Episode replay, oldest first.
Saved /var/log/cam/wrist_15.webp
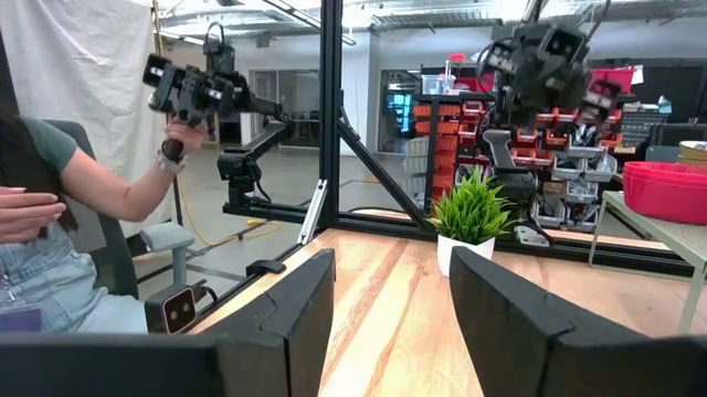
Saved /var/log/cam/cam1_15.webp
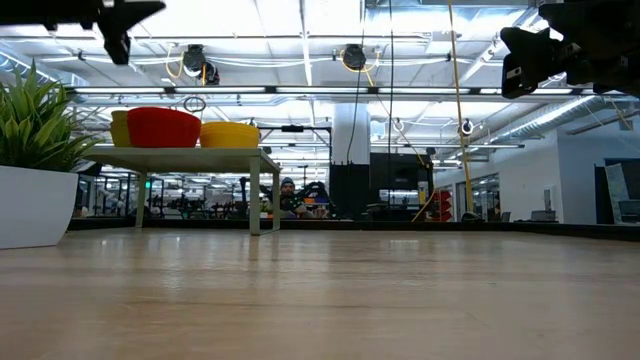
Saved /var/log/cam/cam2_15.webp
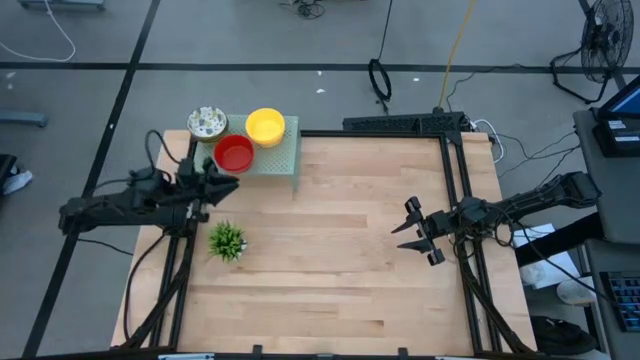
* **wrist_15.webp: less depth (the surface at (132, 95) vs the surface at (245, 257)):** surface at (132, 95)
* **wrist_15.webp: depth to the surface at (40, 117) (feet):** 6.3
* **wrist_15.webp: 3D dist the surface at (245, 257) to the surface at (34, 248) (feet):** 7.3
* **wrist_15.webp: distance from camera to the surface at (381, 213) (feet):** 2.8
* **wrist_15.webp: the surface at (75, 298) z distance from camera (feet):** 2.4
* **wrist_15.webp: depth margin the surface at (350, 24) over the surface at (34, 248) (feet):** 13.1
